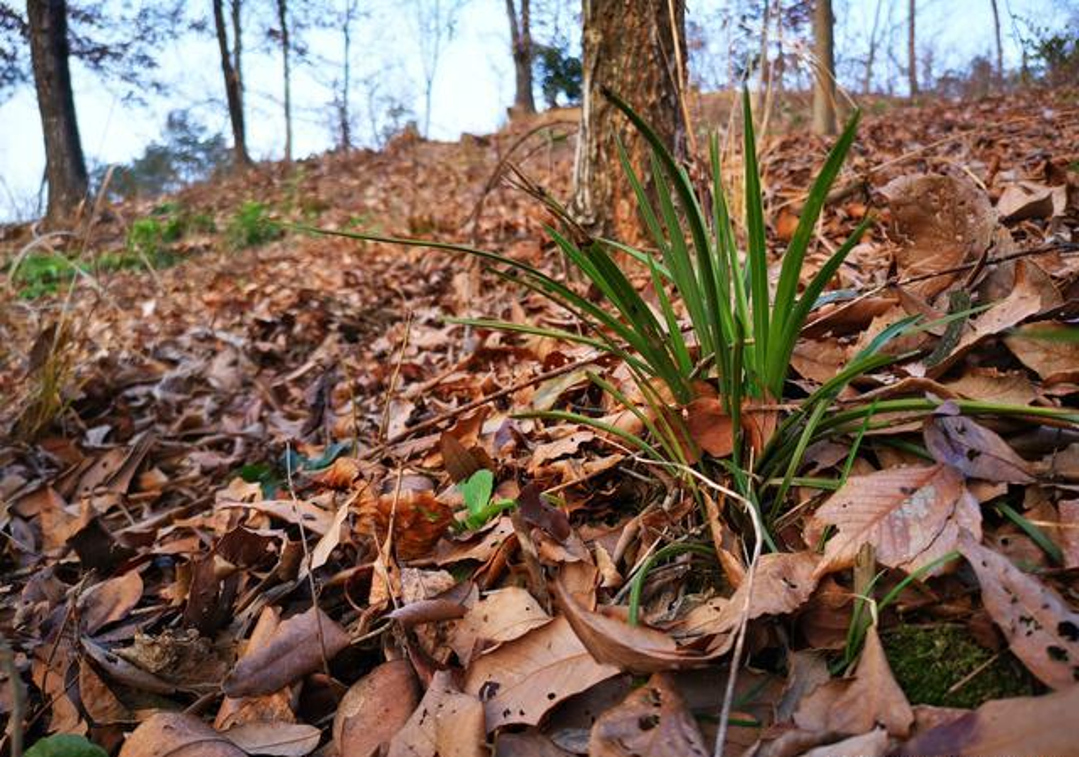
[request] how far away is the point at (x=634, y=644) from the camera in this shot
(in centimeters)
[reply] 35.3 centimeters, roughly.
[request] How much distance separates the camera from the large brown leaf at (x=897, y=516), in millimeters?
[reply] Around 372 millimeters.
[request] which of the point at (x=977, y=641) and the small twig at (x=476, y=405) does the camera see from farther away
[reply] The small twig at (x=476, y=405).
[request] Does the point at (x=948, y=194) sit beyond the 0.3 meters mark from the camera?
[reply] yep
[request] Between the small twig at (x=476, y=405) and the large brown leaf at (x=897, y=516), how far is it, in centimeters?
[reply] roughly 28.9 centimeters
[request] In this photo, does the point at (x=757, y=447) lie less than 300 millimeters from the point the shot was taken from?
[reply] nope
